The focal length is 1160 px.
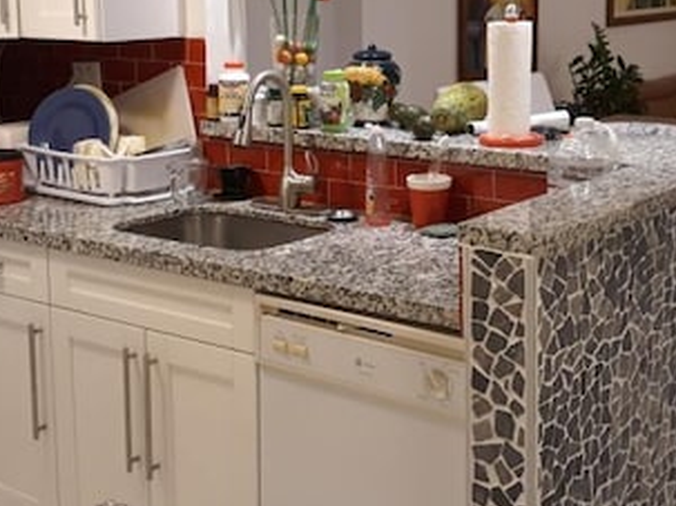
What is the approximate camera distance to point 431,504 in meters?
2.33

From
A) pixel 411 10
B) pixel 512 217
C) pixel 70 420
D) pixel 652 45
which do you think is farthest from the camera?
pixel 652 45

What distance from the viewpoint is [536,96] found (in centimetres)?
575

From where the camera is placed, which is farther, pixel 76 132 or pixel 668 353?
pixel 76 132

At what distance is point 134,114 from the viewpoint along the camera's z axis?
3.78 metres

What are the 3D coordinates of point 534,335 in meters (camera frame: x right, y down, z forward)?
(0.34, 0.14, 2.00)

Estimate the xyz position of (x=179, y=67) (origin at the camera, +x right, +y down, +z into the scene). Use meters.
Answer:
(-0.50, -0.58, 3.62)

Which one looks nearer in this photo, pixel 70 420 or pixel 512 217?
pixel 512 217

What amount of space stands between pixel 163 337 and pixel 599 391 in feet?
3.50

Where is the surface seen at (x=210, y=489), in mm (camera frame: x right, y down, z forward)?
(-295, 550, 2768)

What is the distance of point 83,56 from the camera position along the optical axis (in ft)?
12.8

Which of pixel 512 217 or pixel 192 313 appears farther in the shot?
pixel 192 313

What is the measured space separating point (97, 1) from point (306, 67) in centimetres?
64

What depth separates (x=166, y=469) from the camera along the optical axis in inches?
112

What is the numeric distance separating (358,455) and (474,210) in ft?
2.56

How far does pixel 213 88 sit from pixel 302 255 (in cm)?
101

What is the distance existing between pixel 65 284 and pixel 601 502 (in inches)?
57.6

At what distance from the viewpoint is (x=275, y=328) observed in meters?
2.53

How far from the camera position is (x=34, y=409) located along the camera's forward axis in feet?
10.3

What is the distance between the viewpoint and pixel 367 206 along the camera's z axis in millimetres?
3069

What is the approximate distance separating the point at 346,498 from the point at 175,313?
61cm

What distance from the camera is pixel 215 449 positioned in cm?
273

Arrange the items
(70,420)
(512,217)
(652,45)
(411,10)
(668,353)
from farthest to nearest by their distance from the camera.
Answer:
(652,45)
(411,10)
(70,420)
(668,353)
(512,217)
